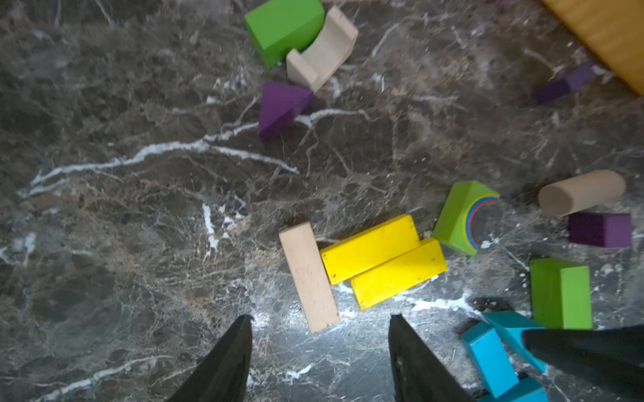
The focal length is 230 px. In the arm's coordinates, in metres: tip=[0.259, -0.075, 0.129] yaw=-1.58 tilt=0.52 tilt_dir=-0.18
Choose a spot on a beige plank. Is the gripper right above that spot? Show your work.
Beige plank: at (309, 276)
Where the gripper would land: (308, 266)
Offset right in the image ~ 0.001 m
Offset up in the image ~ -0.009 m
Image right, in the arm's axes = (cos(yaw), sin(yaw)) = (cos(-1.58), sin(-1.58)) = (-0.009, -1.000)
Image up, in the arm's axes = (-sin(yaw), cos(yaw)) = (1.000, -0.009)
Move = offset right * image right + offset up * image up = 0.001 * (-0.009, -1.000) + (-0.009) * (1.000, -0.009) = (-0.009, -0.001) m
Goal = tip + move = (0.259, -0.075) + (-0.009, -0.001) = (0.250, -0.076) m
Length of the move = sqrt((-0.009)**2 + (-0.001)**2) = 0.009 m
Lined up (within 0.02 m)? 0.009 < 0.02, so yes
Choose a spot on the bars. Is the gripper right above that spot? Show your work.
Bars: at (369, 249)
Where the gripper would land: (308, 266)
Offset right in the image ~ 0.056 m
Offset up in the image ~ 0.014 m
Image right, in the arm's axes = (cos(yaw), sin(yaw)) = (cos(-1.58), sin(-1.58)) = (-0.009, -1.000)
Image up, in the arm's axes = (-sin(yaw), cos(yaw)) = (1.000, -0.009)
Move = offset right * image right + offset up * image up = 0.056 * (-0.009, -1.000) + 0.014 * (1.000, -0.009) = (0.013, -0.056) m
Goal = tip + move = (0.259, -0.075) + (0.013, -0.056) = (0.272, -0.131) m
Length of the move = sqrt(0.013**2 + (-0.056)**2) = 0.057 m
Lined up (within 0.02 m)? 0.057 >= 0.02, so no
